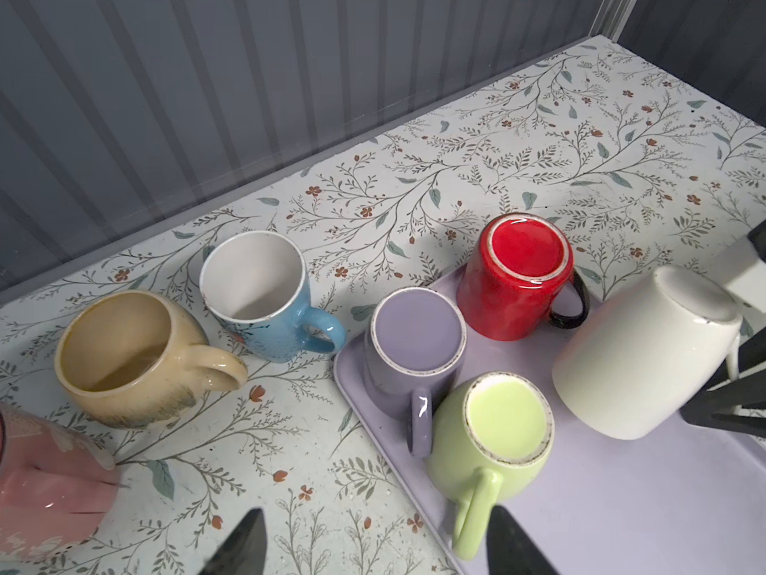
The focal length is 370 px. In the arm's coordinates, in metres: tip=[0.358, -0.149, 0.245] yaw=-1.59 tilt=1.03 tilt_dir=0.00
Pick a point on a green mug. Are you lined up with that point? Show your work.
Green mug: at (493, 420)
Where the gripper would land if lowered straight down: (380, 554)
Gap right in the picture ≈ 0.073 m
Gap up in the picture ≈ 0.066 m
Picture right, in the arm's axes = (cos(yaw), sin(yaw)) = (cos(-1.59), sin(-1.59)) = (-0.019, -1.000)
Picture up, in the arm's axes = (-sin(yaw), cos(yaw)) = (1.000, -0.019)
Move = gap right × picture right + gap up × picture up = 0.073 × (-0.019, -1.000) + 0.066 × (1.000, -0.019) = (0.065, -0.074) m
Target = tip + move = (0.358, -0.149) + (0.065, -0.074) = (0.423, -0.223) m
Length of the move = √(0.065² + (-0.074)²) = 0.098 m
Lined up (within 0.02 m)? 0.098 ≥ 0.02, so no
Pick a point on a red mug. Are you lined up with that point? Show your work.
Red mug: at (519, 268)
Where the gripper would land if lowered straight down: (380, 554)
Gap right in the picture ≈ 0.119 m
Gap up in the picture ≈ 0.190 m
Picture right, in the arm's axes = (cos(yaw), sin(yaw)) = (cos(-1.59), sin(-1.59)) = (-0.019, -1.000)
Picture up, in the arm's axes = (-sin(yaw), cos(yaw)) = (1.000, -0.019)
Move = gap right × picture right + gap up × picture up = 0.119 × (-0.019, -1.000) + 0.190 × (1.000, -0.019) = (0.188, -0.123) m
Target = tip + move = (0.358, -0.149) + (0.188, -0.123) = (0.546, -0.272) m
Length of the move = √(0.188² + (-0.123)²) = 0.225 m
Lined up (within 0.02 m)? 0.225 ≥ 0.02, so no
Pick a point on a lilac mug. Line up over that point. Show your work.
Lilac mug: at (416, 333)
Where the gripper would land if lowered straight down: (380, 554)
Gap right in the picture ≈ 0.029 m
Gap up in the picture ≈ 0.134 m
Picture right, in the arm's axes = (cos(yaw), sin(yaw)) = (cos(-1.59), sin(-1.59)) = (-0.019, -1.000)
Picture up, in the arm's axes = (-sin(yaw), cos(yaw)) = (1.000, -0.019)
Move = gap right × picture right + gap up × picture up = 0.029 × (-0.019, -1.000) + 0.134 × (1.000, -0.019) = (0.133, -0.032) m
Target = tip + move = (0.358, -0.149) + (0.133, -0.032) = (0.491, -0.181) m
Length of the move = √(0.133² + (-0.032)²) = 0.137 m
Already lined up (within 0.02 m)? 0.137 ≥ 0.02, so no
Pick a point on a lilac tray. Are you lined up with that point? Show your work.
Lilac tray: at (699, 548)
Where the gripper would land if lowered straight down: (380, 554)
Gap right in the picture ≈ 0.249 m
Gap up in the picture ≈ 0.003 m
Picture right, in the arm's axes = (cos(yaw), sin(yaw)) = (cos(-1.59), sin(-1.59)) = (-0.019, -1.000)
Picture up, in the arm's axes = (-sin(yaw), cos(yaw)) = (1.000, -0.019)
Move = gap right × picture right + gap up × picture up = 0.249 × (-0.019, -1.000) + 0.003 × (1.000, -0.019) = (-0.002, -0.249) m
Target = tip + move = (0.358, -0.149) + (-0.002, -0.249) = (0.356, -0.398) m
Length of the move = √((-0.002)² + (-0.249)²) = 0.249 m
Lined up (within 0.02 m)? 0.249 ≥ 0.02, so no
